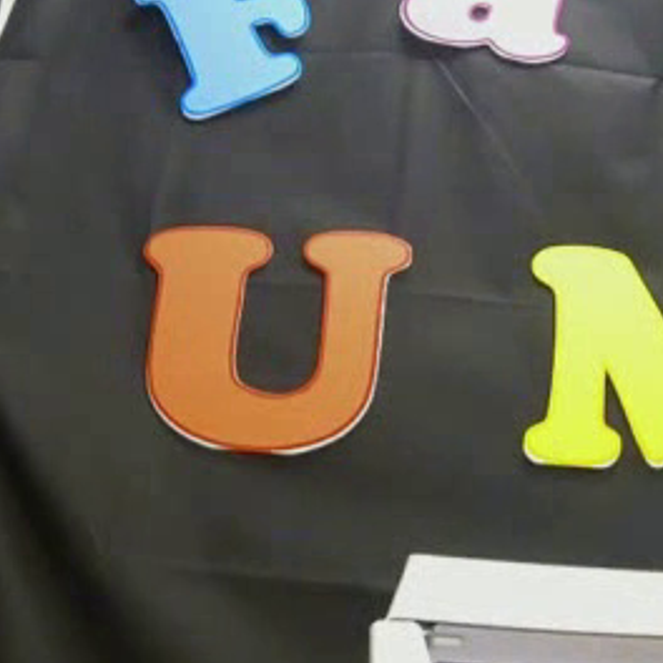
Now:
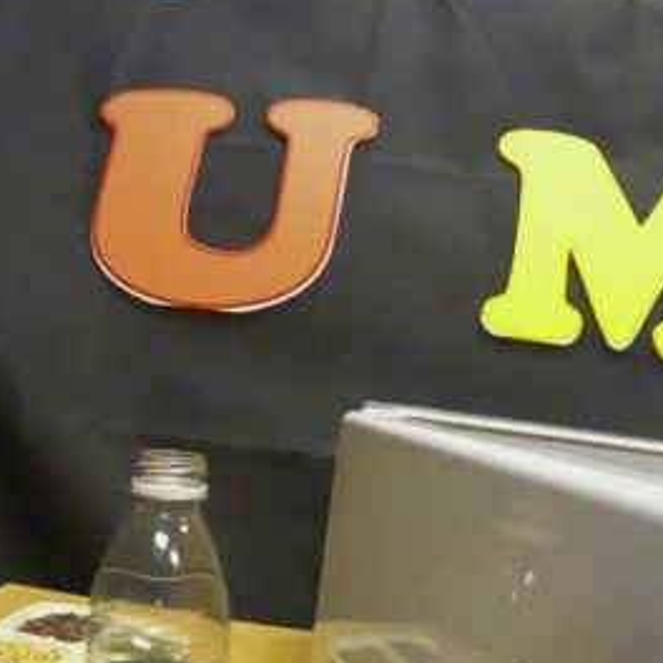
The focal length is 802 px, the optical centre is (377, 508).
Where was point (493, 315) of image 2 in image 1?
[535, 442]
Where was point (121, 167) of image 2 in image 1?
[169, 310]
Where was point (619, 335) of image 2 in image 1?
[658, 453]
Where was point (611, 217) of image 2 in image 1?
[645, 331]
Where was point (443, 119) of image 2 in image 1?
[474, 239]
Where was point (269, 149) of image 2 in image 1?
[309, 285]
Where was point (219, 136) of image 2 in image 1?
[260, 274]
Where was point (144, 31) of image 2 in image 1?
[177, 161]
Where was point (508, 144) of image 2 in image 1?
[541, 264]
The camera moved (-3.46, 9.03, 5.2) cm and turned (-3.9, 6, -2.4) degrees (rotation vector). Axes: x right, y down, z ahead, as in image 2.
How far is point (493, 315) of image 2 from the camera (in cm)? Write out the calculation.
In image 1: (535, 442)
Lens distortion: too large to triangulate
Depth by eye ~ 80.3 cm
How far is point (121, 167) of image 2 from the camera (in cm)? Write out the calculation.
In image 1: (169, 310)
Lens distortion: too large to triangulate
Depth by eye ~ 74.1 cm
